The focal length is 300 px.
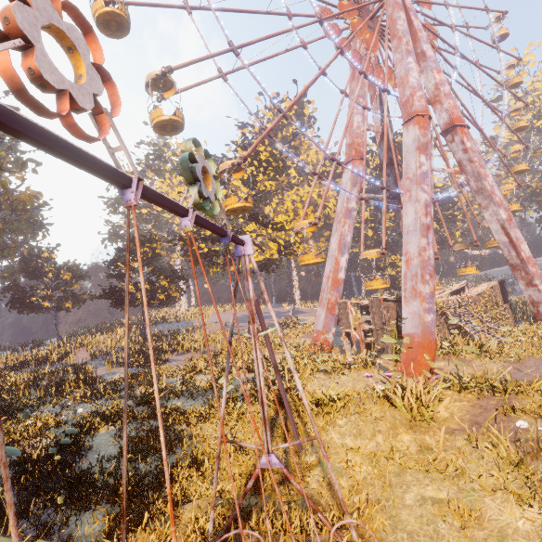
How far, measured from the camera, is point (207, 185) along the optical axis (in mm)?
4904

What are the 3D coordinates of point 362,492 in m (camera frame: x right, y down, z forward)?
(2.18, 5.29, 7.00)

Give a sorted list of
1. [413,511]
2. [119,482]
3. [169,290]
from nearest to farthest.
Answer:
[413,511]
[119,482]
[169,290]

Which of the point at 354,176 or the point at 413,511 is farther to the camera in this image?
the point at 354,176

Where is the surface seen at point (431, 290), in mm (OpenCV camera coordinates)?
(8466, 1078, 15836)

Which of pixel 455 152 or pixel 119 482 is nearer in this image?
pixel 119 482

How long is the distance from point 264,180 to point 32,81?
88.0 feet

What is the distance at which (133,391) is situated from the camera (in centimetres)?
1726

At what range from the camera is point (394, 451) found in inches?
321

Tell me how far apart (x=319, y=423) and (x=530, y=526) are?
5142mm

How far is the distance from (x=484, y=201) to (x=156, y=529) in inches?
1035

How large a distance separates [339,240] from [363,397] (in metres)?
14.7

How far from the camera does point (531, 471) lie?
6215 millimetres

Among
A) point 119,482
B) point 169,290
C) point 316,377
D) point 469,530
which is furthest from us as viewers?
point 169,290

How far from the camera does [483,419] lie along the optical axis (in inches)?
390

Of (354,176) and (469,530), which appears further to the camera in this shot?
(354,176)

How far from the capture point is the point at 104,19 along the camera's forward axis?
1460 cm

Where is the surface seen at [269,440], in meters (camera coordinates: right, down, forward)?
(-0.03, 3.40, 5.87)

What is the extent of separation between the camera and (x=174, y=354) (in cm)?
2741

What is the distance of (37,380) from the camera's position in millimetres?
19951

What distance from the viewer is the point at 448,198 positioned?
4789cm

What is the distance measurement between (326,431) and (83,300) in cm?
3594

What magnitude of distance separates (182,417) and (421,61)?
28.6m
